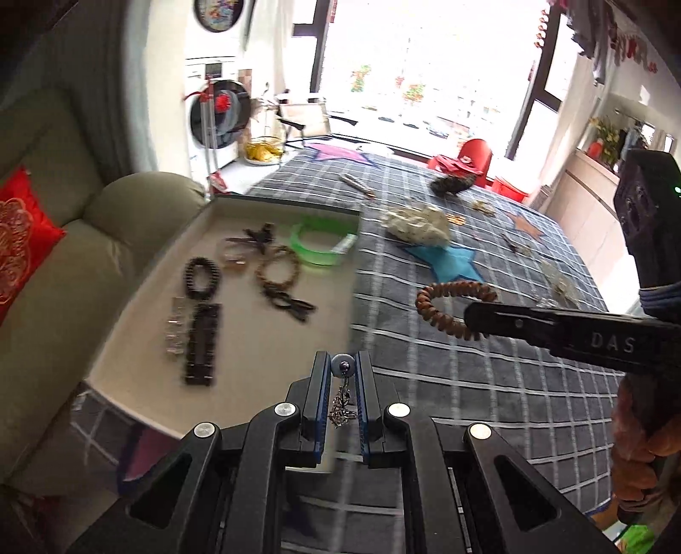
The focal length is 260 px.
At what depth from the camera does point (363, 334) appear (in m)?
0.24

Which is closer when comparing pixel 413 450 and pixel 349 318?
pixel 413 450

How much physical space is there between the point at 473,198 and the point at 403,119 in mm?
1763

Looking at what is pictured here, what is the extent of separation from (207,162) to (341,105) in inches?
53.04

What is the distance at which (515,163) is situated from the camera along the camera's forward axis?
1.65 meters

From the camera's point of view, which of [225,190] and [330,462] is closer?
[330,462]

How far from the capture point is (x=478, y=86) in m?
1.39

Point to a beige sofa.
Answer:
[64, 277]

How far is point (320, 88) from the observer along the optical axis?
1.71m

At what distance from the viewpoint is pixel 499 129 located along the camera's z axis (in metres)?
1.59

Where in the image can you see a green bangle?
(319, 247)

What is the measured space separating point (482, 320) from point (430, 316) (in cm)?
3.3

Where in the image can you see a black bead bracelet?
[202,277]

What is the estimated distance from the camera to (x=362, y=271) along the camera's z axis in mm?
300

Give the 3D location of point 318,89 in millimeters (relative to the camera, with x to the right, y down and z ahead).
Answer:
(-209, -1668, 1695)

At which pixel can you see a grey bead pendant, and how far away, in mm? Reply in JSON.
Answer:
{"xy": [342, 368], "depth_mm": 121}

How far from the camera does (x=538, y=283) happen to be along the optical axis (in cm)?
34.8

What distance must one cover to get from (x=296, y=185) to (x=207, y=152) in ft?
3.15

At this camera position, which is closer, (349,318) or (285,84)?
(349,318)

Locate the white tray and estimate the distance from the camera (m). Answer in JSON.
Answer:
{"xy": [264, 340], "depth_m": 0.219}

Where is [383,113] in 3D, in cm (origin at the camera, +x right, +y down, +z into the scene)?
(32.8, -147.4, 179.6)

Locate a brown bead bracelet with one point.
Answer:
[276,266]

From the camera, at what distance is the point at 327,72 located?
159.2 centimetres
